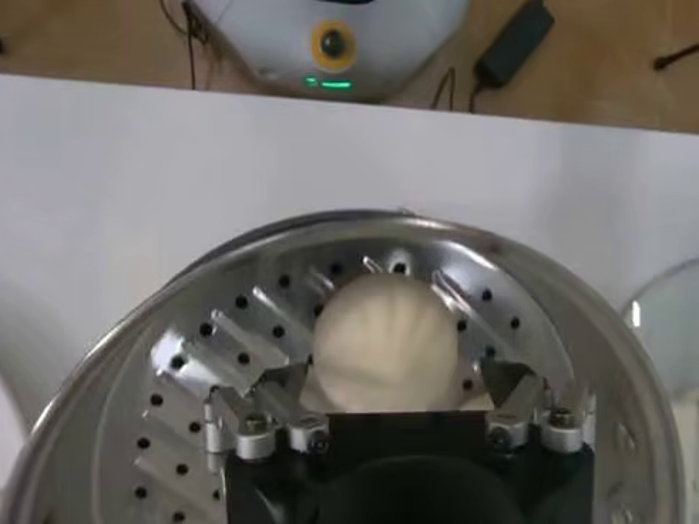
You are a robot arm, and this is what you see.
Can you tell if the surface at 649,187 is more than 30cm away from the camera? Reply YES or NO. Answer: YES
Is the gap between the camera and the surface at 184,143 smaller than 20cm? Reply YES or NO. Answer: NO
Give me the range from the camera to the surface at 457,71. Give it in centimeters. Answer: 113.9
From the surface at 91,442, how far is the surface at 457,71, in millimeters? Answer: 1132
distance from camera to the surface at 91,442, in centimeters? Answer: 23.1
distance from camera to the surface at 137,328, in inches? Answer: 7.0
